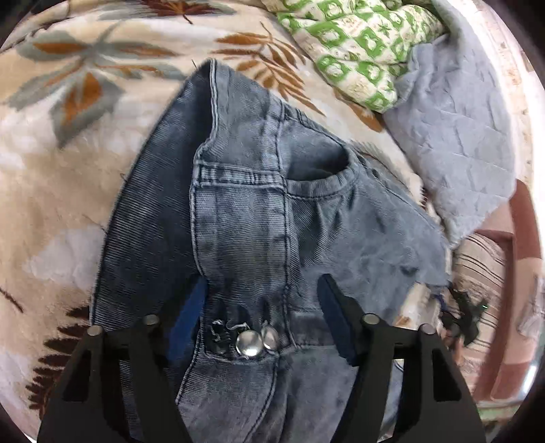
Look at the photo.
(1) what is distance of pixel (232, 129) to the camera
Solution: 11.5 centimeters
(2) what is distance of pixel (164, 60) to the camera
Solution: 11.6 centimeters
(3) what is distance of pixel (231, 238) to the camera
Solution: 11.6 centimeters
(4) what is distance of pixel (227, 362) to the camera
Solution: 10.4 centimeters
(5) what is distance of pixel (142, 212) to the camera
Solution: 10.2 centimeters
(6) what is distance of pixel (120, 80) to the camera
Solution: 9.9 centimeters
